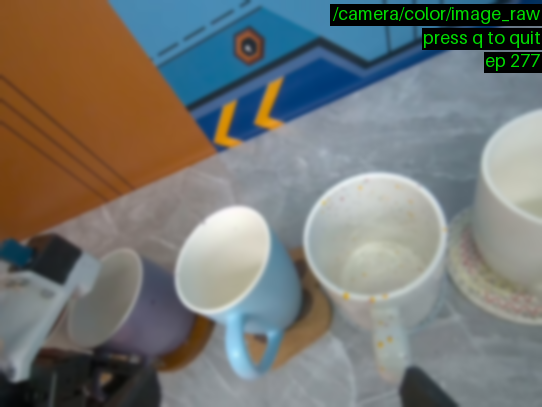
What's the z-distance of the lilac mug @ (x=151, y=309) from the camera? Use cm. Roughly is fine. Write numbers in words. Twenty-five centimetres.
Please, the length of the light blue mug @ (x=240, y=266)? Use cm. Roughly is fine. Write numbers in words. Twelve centimetres.
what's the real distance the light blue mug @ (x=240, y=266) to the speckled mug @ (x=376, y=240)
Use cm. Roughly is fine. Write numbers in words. Thirteen centimetres.
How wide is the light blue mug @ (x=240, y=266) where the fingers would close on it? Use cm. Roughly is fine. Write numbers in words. Seven centimetres.
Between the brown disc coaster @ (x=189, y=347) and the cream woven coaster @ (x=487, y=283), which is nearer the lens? The cream woven coaster.
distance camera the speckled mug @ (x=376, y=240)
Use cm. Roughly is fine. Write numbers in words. Twenty-six centimetres.
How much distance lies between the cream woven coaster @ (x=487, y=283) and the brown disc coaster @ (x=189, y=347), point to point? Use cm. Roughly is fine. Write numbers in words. Twenty-nine centimetres.
